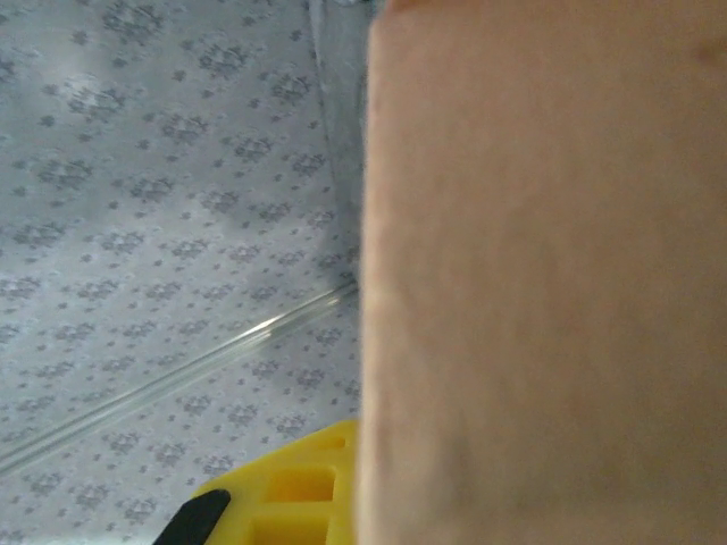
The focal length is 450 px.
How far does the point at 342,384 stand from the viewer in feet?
2.553

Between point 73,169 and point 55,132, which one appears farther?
point 73,169

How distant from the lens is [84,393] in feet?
2.398

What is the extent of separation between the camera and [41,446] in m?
0.743

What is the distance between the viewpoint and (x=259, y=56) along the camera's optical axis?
47.3cm

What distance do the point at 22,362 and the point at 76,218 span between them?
0.267m

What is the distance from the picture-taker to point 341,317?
2.796ft

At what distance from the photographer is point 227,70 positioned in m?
0.467

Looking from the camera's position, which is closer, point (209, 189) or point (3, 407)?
point (209, 189)

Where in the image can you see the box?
(546, 284)

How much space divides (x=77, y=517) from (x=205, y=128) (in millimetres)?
640

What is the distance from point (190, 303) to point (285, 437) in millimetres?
270

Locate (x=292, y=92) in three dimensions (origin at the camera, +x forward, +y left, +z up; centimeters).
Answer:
(52.2, 8.6, 21.3)

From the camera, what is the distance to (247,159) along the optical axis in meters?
0.560

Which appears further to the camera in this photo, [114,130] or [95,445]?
[95,445]

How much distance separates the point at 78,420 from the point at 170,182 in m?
0.503

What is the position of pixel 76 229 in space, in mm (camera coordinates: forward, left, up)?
(515, 338, 51)

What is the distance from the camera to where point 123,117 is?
0.450m
